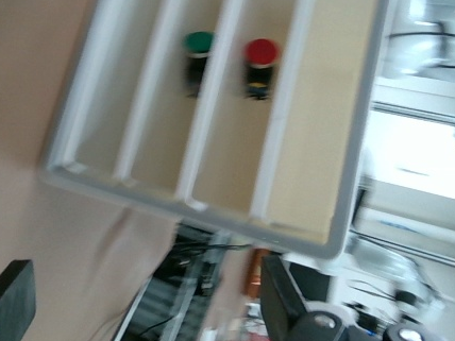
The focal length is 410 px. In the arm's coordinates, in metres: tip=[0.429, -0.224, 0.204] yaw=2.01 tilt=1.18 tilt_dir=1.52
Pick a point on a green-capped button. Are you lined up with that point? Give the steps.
Green-capped button: at (198, 45)
Going straight down, the gripper lands: left of the picture
Error right in the picture ≈ 0.314 m
Error up in the picture ≈ -0.033 m
Picture right, in the arm's axes = (cos(yaw), sin(yaw)) = (cos(2.01), sin(2.01)) = (-0.425, 0.905)
Picture up, in the arm's axes = (-sin(yaw), cos(yaw)) = (-0.905, -0.425)
Move = error right × picture right + error up × picture up = 0.314 × (-0.425, 0.905) + (-0.033) × (-0.905, -0.425) = (-0.104, 0.298) m
New position = tip + move = (0.429, -0.224) + (-0.104, 0.298) = (0.325, 0.074) m
Length of the move = √((-0.104)² + 0.298²) = 0.316 m
Lined up (within 0.02 m)? 0.316 ≥ 0.02, so no
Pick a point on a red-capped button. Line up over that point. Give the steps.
Red-capped button: at (262, 53)
Going straight down, the gripper lands: left of the picture
Error right in the picture ≈ 0.340 m
Error up in the picture ≈ -0.044 m
Picture right, in the arm's axes = (cos(yaw), sin(yaw)) = (cos(2.01), sin(2.01)) = (-0.425, 0.905)
Picture up, in the arm's axes = (-sin(yaw), cos(yaw)) = (-0.905, -0.425)
Move = error right × picture right + error up × picture up = 0.340 × (-0.425, 0.905) + (-0.044) × (-0.905, -0.425) = (-0.105, 0.326) m
New position = tip + move = (0.429, -0.224) + (-0.105, 0.326) = (0.324, 0.102) m
Length of the move = √((-0.105)² + 0.326²) = 0.342 m
Lined up before the move (within 0.02 m)? 0.342 ≥ 0.02, so no
